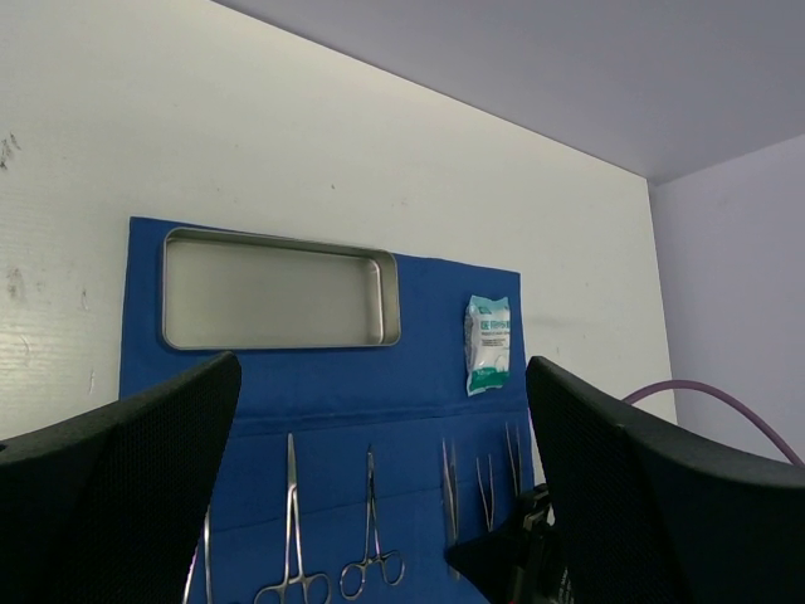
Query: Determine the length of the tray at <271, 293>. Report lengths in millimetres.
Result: Approx. 210 mm.
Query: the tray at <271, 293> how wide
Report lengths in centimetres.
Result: Approx. 9.4 cm.
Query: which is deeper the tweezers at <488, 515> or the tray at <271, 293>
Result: The tweezers.
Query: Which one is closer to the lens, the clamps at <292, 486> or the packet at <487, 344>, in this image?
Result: The clamps.
